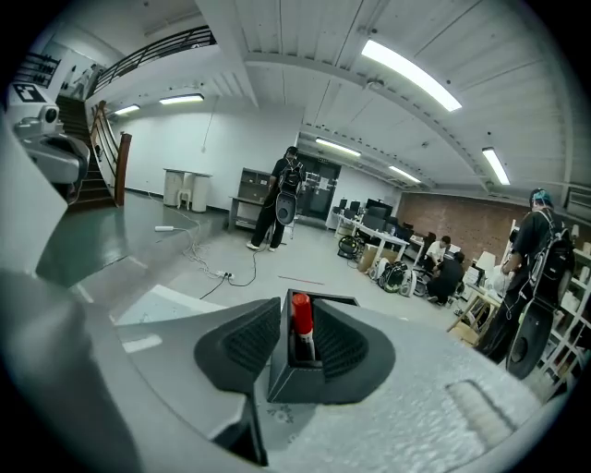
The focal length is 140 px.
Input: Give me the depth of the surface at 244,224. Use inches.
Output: 111.4
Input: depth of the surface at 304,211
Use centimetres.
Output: 483.0
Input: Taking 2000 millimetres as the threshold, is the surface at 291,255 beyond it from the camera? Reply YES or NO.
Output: YES.
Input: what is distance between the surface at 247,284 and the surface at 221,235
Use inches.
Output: 54.5
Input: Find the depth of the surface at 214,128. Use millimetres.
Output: 2326
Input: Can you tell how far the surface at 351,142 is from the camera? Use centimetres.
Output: 310.9
